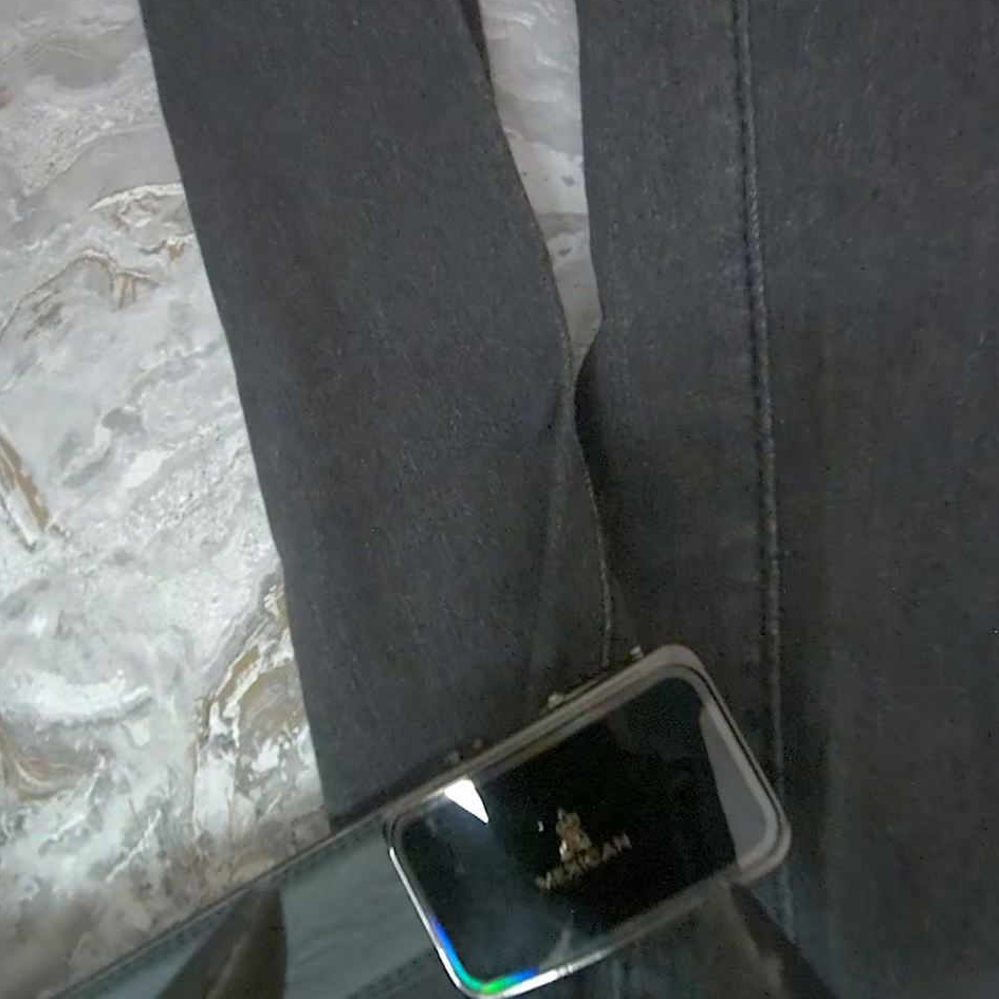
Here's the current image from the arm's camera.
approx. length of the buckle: 2.7 inches.
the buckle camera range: 5.3 inches.
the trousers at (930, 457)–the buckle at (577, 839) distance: 3.9 inches.
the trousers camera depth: 5.6 inches.
